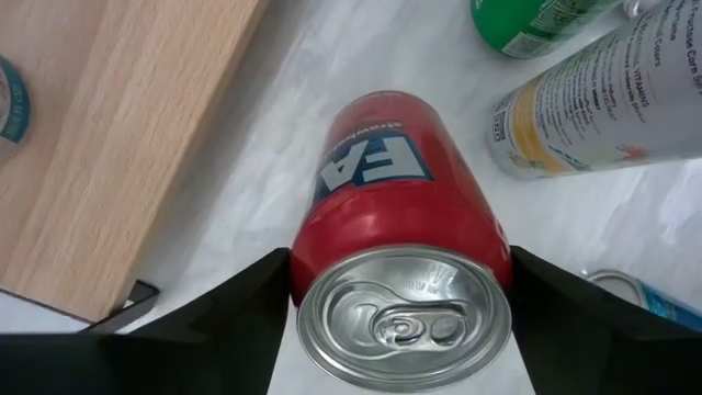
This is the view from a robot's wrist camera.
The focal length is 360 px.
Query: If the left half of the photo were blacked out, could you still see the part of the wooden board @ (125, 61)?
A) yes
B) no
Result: B
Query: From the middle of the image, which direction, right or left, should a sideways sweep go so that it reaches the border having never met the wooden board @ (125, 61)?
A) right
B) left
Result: A
